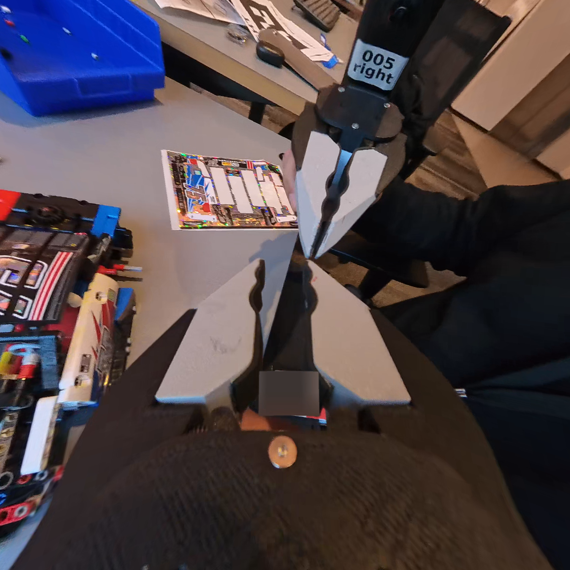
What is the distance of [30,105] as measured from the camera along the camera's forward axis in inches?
11.64

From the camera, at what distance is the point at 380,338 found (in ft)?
0.27

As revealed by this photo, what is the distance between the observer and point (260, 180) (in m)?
0.41

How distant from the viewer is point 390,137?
18.8cm

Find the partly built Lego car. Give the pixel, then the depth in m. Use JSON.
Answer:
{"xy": [61, 293], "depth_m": 0.159}

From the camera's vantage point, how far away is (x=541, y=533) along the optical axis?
150 mm

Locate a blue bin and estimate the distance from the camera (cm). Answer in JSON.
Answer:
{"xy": [71, 55], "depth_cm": 40.2}

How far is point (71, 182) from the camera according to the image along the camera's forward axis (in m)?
0.28

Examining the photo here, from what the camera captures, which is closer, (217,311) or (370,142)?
(217,311)

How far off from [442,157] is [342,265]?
290.4 centimetres

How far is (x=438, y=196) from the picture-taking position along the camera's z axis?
37.7 centimetres

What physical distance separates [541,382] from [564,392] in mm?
12

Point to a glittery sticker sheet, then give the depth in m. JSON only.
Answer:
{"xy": [228, 191], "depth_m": 0.371}

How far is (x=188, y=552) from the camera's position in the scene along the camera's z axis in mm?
38

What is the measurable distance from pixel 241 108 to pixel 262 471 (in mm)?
2246

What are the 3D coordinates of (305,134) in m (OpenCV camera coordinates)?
(0.015, -0.116, 0.184)

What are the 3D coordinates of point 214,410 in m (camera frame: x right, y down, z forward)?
(-0.018, 0.032, 0.061)

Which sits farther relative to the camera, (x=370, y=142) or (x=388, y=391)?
(x=370, y=142)

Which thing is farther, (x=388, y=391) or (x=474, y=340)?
(x=474, y=340)

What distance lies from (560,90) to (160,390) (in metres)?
6.72
